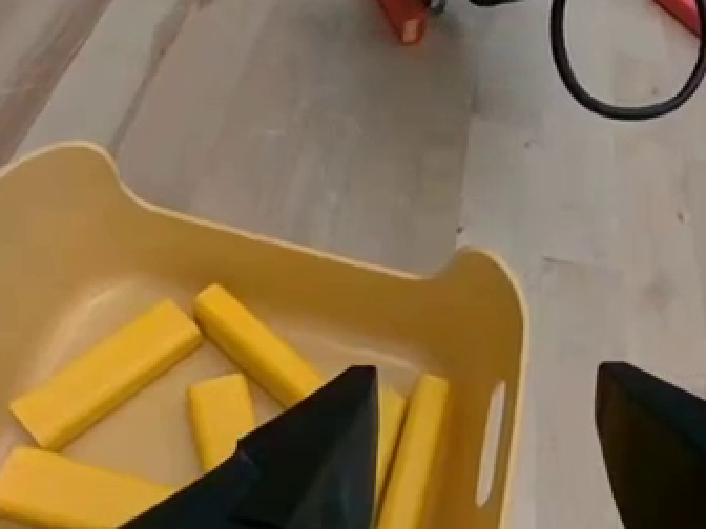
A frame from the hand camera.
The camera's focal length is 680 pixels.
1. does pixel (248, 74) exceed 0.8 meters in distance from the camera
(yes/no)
no
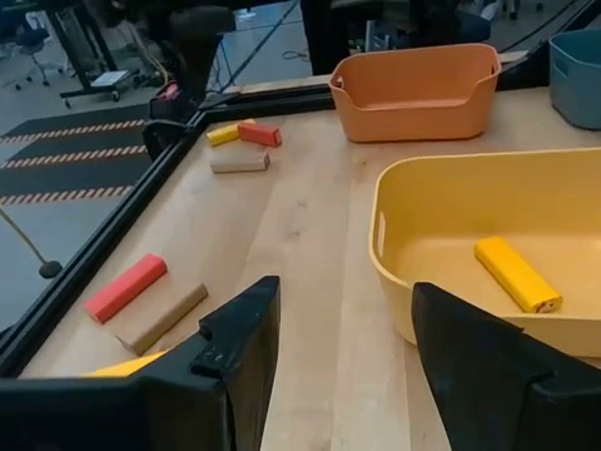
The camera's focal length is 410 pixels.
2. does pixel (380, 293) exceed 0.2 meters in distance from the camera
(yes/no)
yes
